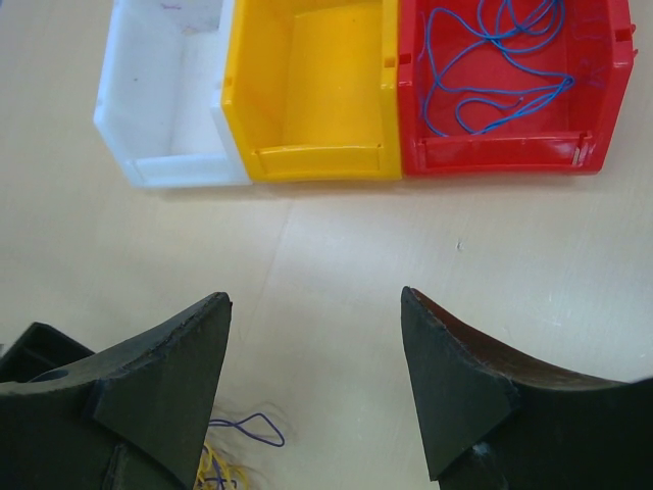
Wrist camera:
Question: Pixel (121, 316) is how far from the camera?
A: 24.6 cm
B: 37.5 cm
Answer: B

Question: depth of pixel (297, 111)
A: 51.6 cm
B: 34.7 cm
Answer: B

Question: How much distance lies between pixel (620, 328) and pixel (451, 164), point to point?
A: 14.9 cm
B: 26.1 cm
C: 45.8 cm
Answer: A

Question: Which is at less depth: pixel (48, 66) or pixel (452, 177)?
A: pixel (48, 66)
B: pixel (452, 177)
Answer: B

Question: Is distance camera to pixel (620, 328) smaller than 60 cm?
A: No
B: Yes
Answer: B

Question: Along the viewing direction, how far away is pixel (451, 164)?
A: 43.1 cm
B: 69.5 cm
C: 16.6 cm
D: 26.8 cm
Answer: D

